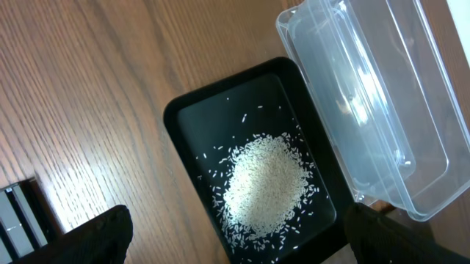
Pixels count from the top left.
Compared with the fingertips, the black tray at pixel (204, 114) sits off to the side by 4 cm to the left.
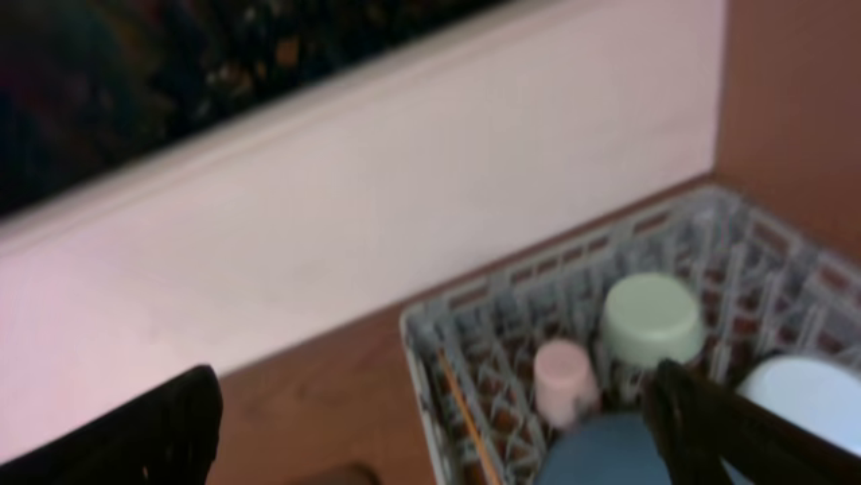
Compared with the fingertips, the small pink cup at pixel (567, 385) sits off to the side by 15 cm to the right.
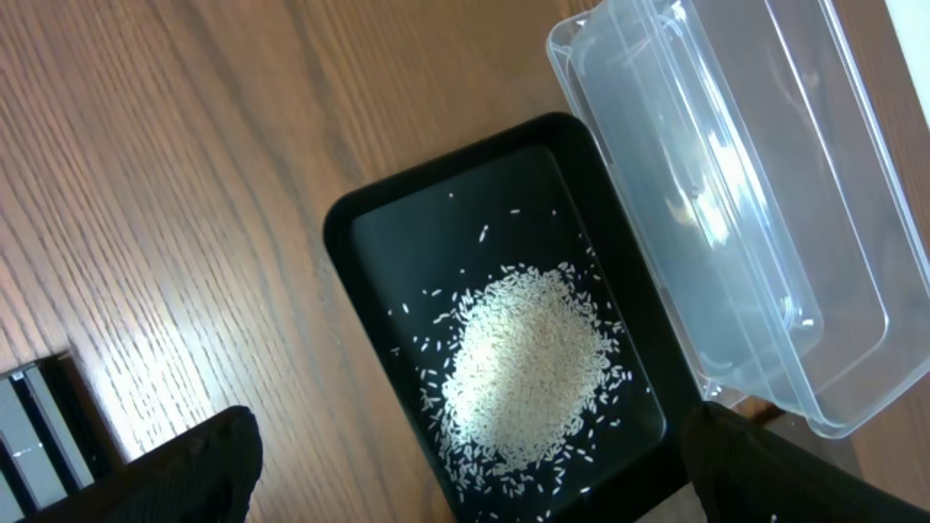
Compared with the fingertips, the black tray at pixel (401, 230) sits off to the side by 4 cm to the left.
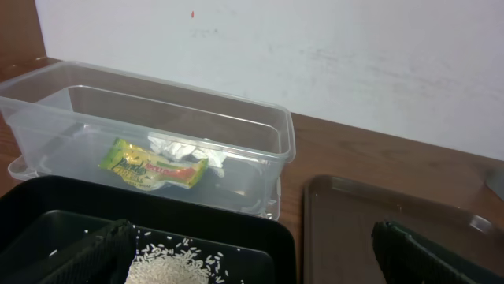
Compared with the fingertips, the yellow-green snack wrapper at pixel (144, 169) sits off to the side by 12 cm to the left.
